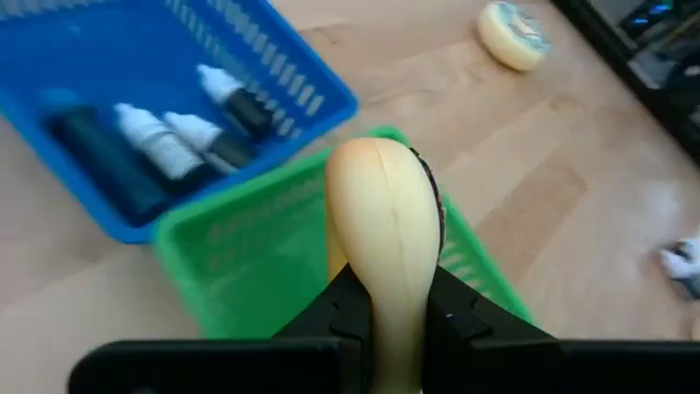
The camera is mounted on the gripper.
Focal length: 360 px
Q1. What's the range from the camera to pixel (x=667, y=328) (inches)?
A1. about 11.6 in

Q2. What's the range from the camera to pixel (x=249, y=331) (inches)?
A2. about 6.1 in

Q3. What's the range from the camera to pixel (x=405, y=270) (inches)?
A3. about 3.1 in

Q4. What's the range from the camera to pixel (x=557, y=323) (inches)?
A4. about 9.5 in

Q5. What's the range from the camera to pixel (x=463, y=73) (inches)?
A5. about 13.0 in

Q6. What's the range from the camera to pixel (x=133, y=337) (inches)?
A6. about 5.5 in

